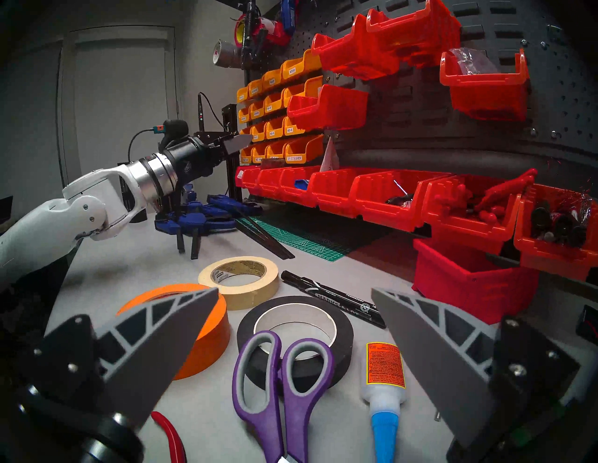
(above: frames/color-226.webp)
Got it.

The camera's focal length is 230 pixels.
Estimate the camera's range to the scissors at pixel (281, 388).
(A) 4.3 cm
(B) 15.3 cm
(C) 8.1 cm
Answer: B
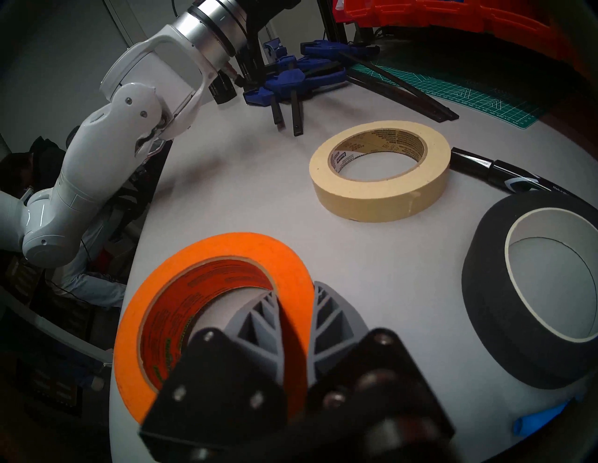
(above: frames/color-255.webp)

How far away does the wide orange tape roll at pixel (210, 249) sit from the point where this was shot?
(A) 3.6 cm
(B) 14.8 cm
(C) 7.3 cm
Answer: B
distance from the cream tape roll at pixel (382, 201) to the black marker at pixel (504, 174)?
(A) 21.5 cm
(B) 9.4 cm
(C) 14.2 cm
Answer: B
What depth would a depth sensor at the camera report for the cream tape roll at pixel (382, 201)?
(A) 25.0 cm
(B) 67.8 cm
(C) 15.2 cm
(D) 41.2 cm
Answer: C
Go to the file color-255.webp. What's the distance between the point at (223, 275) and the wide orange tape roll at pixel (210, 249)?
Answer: 2.1 cm
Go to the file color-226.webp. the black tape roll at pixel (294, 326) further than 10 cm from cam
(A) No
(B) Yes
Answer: B
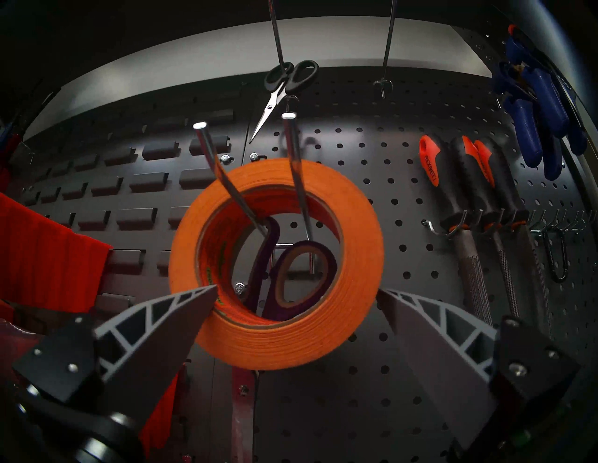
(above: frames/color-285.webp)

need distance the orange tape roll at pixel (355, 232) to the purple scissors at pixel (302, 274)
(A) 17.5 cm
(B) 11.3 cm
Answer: B
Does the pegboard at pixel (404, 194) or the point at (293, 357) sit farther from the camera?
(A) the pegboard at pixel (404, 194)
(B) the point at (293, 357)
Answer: A
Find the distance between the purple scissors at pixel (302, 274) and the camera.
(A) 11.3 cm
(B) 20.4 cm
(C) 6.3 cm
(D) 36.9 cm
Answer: B
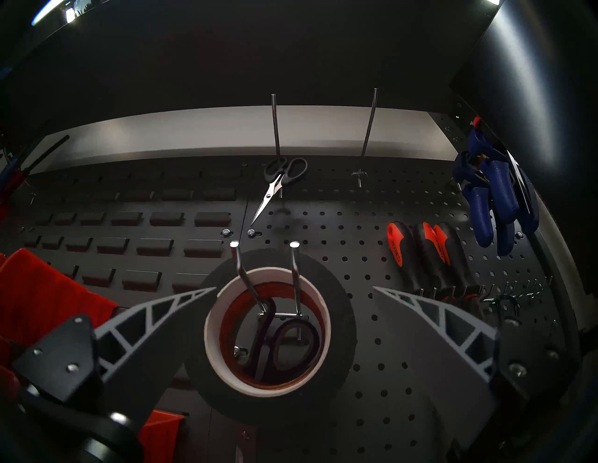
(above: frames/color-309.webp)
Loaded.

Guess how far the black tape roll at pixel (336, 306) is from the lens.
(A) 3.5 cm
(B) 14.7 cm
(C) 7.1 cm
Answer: B
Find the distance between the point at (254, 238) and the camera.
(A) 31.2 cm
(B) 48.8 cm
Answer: A
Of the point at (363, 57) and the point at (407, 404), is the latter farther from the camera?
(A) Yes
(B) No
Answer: B
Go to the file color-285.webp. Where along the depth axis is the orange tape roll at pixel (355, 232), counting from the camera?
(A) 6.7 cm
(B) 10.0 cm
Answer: B
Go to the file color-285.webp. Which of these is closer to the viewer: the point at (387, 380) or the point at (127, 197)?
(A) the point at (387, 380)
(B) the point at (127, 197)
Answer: A
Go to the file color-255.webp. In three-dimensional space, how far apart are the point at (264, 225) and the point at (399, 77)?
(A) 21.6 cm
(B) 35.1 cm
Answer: B
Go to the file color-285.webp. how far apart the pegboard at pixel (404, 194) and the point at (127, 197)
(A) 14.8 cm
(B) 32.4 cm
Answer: B
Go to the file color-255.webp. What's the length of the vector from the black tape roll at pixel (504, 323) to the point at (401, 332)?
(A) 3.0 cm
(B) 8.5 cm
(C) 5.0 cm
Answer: C
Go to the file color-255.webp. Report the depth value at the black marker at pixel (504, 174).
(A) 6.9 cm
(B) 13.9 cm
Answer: B
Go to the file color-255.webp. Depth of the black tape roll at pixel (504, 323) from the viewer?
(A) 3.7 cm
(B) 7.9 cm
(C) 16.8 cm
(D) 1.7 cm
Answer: B
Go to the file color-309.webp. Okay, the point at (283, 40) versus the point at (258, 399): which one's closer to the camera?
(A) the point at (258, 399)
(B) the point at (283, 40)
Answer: A
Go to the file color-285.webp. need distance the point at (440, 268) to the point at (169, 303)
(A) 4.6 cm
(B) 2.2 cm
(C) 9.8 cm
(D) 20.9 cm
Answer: D
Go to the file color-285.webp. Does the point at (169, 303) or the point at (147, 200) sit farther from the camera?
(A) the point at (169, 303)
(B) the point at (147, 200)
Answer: B
